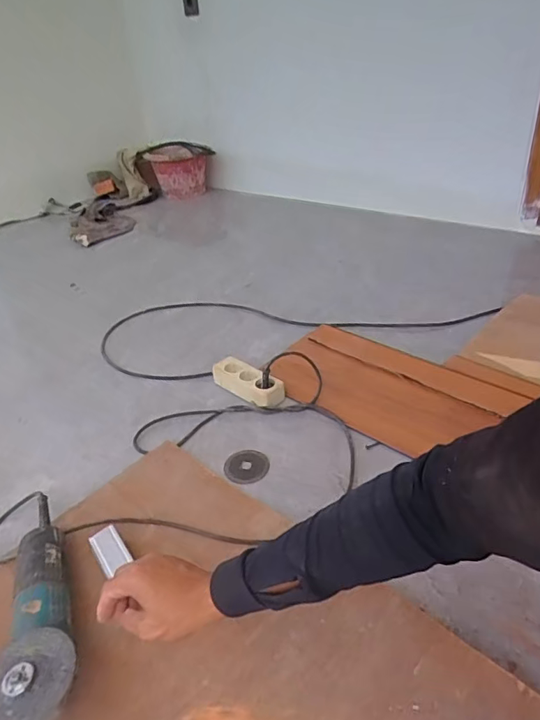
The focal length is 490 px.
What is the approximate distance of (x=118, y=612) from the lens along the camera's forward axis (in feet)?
1.682

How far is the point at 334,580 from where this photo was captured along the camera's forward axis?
416 millimetres

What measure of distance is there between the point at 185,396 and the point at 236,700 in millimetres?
577

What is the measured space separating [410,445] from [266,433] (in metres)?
0.252

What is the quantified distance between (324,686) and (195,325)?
90.5 centimetres

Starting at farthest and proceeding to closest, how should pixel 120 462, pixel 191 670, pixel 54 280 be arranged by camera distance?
1. pixel 54 280
2. pixel 120 462
3. pixel 191 670

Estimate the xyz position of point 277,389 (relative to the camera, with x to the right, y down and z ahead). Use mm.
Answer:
(14, 56, 925)

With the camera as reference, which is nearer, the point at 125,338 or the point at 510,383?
the point at 510,383

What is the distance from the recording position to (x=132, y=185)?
2.445 meters

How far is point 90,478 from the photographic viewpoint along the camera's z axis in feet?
2.717

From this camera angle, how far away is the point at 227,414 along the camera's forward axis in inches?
36.26

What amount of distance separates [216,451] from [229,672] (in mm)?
359

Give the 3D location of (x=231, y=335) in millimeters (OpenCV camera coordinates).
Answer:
(-97, -62, 1225)

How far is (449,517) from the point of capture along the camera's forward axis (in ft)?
1.129

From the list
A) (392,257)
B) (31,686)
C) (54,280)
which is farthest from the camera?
(54,280)

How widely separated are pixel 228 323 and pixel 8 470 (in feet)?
2.002

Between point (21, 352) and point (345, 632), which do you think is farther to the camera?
point (21, 352)

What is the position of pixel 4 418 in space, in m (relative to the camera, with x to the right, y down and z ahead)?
(-0.551, 0.121, 1.010)

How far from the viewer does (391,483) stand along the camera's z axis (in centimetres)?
39.6

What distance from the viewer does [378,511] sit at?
0.386 meters

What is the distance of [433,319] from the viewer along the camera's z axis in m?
1.388

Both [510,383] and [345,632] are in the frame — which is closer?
[345,632]

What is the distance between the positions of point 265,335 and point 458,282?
23.53 inches
